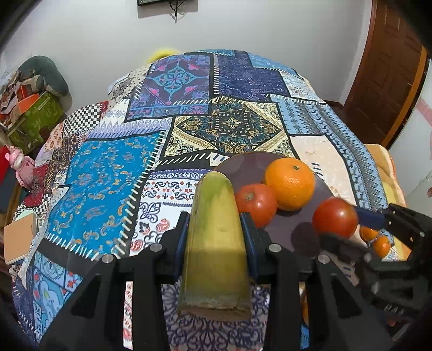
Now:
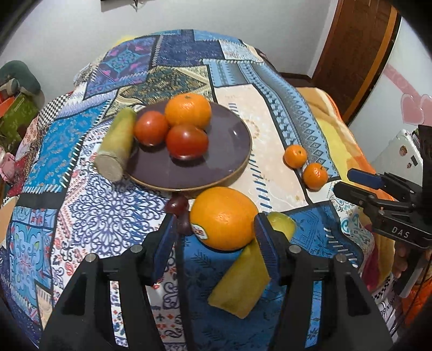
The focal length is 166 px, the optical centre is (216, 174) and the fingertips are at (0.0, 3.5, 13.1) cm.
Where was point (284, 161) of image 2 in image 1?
[360, 235]
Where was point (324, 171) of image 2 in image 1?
[389, 244]
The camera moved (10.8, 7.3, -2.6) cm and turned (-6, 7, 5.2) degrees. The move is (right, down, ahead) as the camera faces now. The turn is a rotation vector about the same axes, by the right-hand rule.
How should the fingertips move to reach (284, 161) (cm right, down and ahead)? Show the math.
Same point in image 1: (360, 235)
Lens distortion: too large to triangulate
Estimated depth: about 23.4 cm
Right of the camera: about 10.1 cm
Down from the camera: about -1.9 cm
Offset = (right, down, depth) - fingertips = (10.1, -1.9, 23.4) - (0.0, 3.5, 13.1) = (10.1, -5.4, 10.3) cm
Between the fingers? no
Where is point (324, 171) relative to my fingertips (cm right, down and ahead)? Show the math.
Same point in image 1: (389, 244)
Lens distortion: too large to triangulate
Estimated depth: about 19.4 cm
Right of the camera: about 14.8 cm
Down from the camera: about -0.4 cm
Offset = (right, down, depth) - fingertips = (14.8, -0.4, 19.4) - (0.0, 3.5, 13.1) = (14.8, -3.9, 6.3) cm
Between the fingers? no
